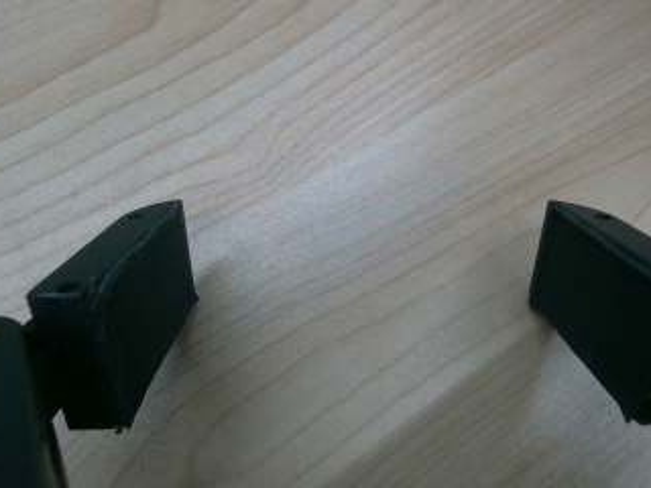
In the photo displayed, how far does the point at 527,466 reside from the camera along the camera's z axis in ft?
0.301

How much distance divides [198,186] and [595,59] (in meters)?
0.129

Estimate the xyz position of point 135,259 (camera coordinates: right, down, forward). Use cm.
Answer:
(-3.1, 0.3, 7.3)

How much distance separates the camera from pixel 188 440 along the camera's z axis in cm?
9.4

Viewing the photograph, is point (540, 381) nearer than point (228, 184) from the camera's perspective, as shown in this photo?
Yes

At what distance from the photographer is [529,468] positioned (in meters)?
0.092

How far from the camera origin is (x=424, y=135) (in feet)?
0.411

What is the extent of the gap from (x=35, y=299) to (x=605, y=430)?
11.2 centimetres

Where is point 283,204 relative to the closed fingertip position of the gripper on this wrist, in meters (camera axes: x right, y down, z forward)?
(-0.019, -0.006, 0.009)

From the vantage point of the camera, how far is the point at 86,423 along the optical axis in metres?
0.069

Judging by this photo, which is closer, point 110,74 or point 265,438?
point 265,438

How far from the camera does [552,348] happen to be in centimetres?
10.2

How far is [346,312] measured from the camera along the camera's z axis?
10.5 cm

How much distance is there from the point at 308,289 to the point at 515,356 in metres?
0.051

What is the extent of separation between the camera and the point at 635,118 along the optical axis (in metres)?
0.128

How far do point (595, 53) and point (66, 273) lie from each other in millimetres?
158

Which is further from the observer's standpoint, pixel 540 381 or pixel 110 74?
pixel 110 74

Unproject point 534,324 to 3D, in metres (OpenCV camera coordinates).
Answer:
(0.050, 0.019, 0.104)

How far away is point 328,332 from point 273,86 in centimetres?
7.5

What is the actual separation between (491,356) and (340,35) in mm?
106

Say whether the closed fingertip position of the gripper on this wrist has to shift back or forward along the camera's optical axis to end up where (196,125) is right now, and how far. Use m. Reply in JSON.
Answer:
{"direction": "forward", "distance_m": 0.019}

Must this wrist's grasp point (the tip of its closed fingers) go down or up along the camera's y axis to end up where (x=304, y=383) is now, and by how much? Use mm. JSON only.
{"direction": "down", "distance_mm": 36}

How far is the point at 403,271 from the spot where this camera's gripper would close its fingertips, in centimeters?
1.6

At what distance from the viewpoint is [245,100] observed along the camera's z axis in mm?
130

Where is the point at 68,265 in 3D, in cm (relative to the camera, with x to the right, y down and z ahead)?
(-4.0, 0.3, 7.0)
